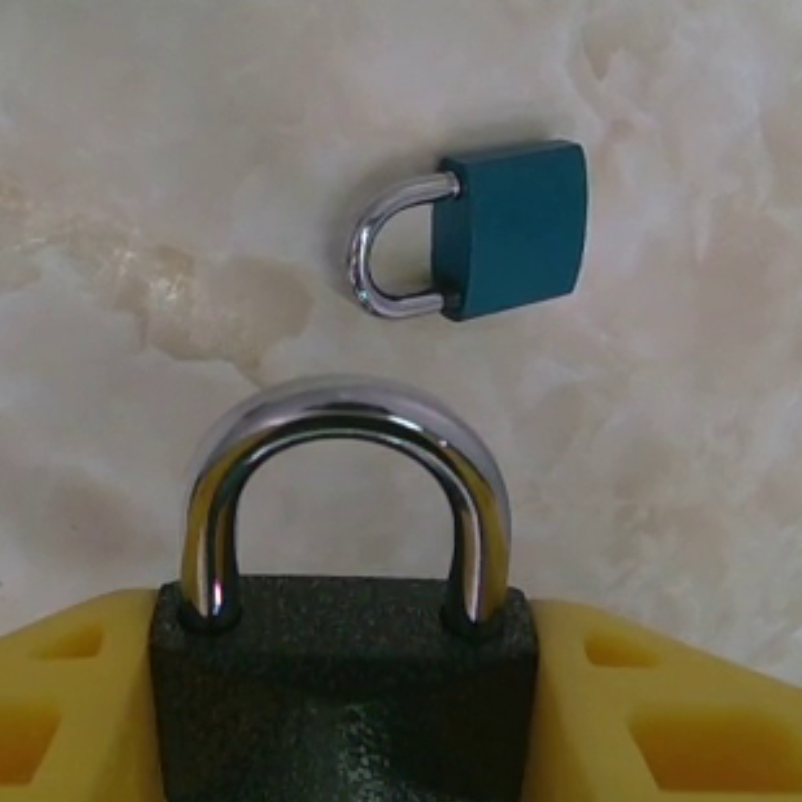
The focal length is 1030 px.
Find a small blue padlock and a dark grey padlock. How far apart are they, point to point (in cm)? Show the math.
Small blue padlock: at (512, 206), depth: about 22.6 cm
Dark grey padlock: at (343, 715), depth: about 8.3 cm
Difference across the image: about 6.4 cm
Depth difference = 22.6 - 8.3 = 14.3 cm
Total distance = sqrt(difference across the image^2 + depth difference^2) = sqrt(6.4^2 + 14.3^2) = 15.7 cm
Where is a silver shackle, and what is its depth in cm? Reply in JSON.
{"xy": [320, 408], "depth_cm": 8.3}
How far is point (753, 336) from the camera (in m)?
0.31
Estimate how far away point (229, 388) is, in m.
0.22
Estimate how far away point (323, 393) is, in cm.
8.3
